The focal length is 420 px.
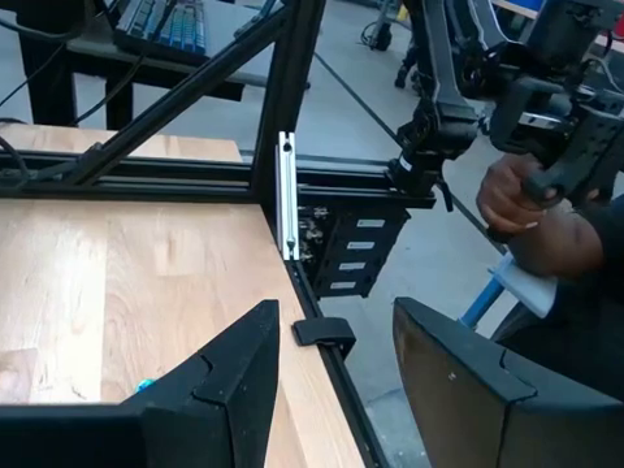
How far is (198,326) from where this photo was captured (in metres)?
0.375

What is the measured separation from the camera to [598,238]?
0.608 meters

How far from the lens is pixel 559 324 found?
67.0cm

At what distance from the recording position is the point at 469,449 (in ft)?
0.227

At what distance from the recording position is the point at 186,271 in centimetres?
42.7

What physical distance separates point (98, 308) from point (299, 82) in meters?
0.312

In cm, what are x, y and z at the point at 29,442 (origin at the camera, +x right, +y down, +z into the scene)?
(-2.4, 1.8, 3.5)

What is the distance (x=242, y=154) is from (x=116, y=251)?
0.282 m

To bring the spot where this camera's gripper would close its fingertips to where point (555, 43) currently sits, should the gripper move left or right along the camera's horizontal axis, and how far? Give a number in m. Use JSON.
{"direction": "right", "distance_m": 0.190}

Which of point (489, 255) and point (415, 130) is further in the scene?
point (489, 255)

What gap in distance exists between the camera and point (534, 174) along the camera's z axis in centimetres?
36.8

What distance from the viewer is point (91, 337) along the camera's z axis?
338 mm

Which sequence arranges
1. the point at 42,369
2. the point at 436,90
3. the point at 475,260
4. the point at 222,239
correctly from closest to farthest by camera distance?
the point at 42,369 < the point at 222,239 < the point at 436,90 < the point at 475,260

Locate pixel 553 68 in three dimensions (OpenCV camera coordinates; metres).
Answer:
(0.199, -0.137, 0.355)

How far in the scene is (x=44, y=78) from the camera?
708 mm

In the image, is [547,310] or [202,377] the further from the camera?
[547,310]

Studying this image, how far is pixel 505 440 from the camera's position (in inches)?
2.34

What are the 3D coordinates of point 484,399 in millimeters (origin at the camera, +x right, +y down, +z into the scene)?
(26, 25, 64)

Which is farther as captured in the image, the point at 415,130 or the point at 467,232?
the point at 467,232

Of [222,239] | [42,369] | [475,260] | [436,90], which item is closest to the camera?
[42,369]

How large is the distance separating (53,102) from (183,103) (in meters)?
0.448

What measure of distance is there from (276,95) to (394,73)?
4422mm

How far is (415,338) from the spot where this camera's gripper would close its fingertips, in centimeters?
2.6

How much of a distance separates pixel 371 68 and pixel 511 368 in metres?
4.735

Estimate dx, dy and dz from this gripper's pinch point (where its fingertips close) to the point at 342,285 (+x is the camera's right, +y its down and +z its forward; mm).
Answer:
(44, 64, 587)

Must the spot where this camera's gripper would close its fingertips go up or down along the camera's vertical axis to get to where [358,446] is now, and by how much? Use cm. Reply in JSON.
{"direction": "down", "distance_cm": 14.5}

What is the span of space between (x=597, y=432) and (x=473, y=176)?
310.4cm
